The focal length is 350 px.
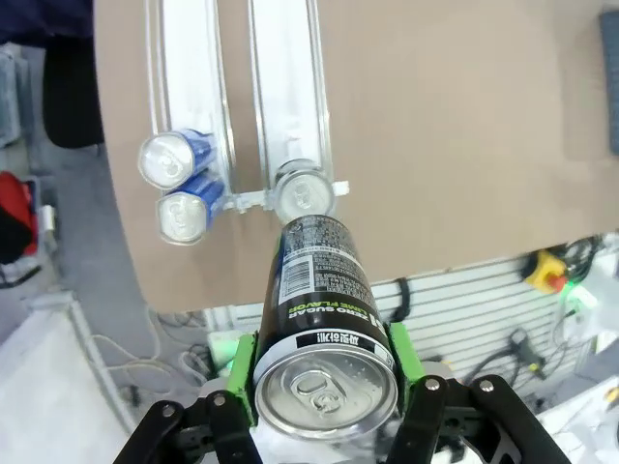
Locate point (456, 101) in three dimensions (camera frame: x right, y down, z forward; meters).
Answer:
(0.193, -0.205, 0.428)

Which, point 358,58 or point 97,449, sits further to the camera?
point 97,449

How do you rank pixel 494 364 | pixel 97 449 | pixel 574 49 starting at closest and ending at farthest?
pixel 574 49, pixel 494 364, pixel 97 449

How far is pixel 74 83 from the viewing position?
29.90 inches

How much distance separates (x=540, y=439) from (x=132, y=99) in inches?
19.38

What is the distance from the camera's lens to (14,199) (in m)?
0.978

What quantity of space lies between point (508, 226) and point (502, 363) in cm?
47.5

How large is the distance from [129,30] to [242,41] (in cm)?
15.7

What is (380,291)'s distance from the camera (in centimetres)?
67.6

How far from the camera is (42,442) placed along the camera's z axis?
944mm

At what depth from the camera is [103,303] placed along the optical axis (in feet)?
4.636

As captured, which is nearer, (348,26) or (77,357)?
(348,26)

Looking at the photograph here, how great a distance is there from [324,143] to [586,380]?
4.045ft

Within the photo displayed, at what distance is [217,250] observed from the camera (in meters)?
0.462

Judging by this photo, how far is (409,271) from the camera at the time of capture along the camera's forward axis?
0.507m

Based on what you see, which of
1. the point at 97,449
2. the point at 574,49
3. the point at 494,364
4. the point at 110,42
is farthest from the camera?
the point at 97,449

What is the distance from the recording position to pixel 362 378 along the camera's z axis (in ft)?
0.378

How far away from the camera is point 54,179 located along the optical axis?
3.950 feet

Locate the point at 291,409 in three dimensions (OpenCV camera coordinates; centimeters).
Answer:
(-0.9, 5.9, 12.0)

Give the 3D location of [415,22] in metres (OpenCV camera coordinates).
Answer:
(0.132, -0.301, 0.385)

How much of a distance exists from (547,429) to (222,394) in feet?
3.596

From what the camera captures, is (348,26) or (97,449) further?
(97,449)

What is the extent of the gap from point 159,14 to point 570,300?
103.1 cm
